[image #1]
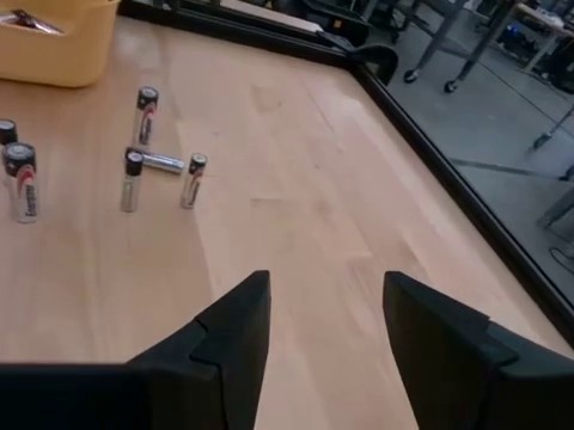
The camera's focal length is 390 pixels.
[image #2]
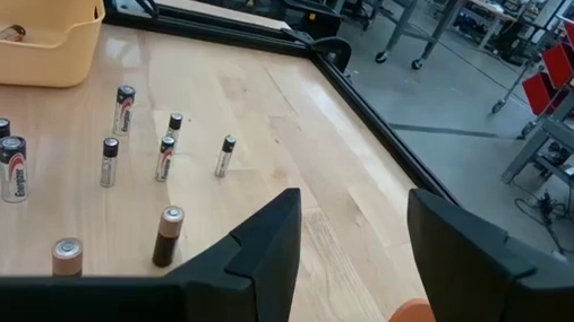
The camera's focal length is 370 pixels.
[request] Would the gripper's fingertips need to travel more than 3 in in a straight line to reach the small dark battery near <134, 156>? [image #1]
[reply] Yes.
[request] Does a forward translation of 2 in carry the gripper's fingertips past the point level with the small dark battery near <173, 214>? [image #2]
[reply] No.
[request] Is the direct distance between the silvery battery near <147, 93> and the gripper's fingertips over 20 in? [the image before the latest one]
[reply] No.
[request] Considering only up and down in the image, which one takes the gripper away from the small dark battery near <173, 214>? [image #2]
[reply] up
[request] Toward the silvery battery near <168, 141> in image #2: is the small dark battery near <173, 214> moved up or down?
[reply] up
